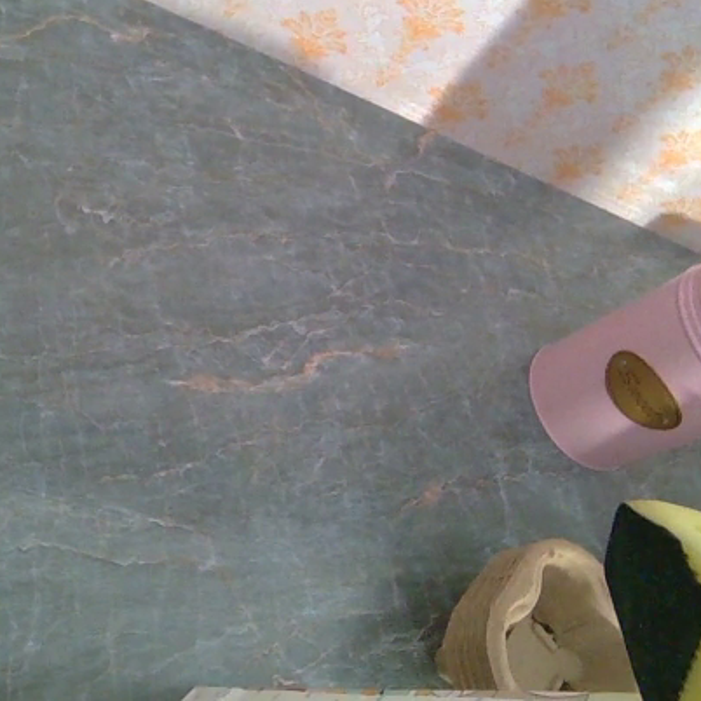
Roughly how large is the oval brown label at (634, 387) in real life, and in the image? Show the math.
True size ≈ 5.7 cm
Edges: (610, 358), (669, 429)
Size in pixels = √((669 - 610)² + (429 - 358)²) = 92 px
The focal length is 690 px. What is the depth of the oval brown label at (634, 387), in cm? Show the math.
Depth = focal length × true size / size in pixels = 690 × 5.7 / 92 = 42.8 cm
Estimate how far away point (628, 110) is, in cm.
60.3
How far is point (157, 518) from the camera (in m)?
0.360
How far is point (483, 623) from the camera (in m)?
0.336
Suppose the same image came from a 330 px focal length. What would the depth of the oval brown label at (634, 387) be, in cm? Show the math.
Depth = focal length × true size / size in pixels = 330 × 5.7 / 92 = 20.4 cm
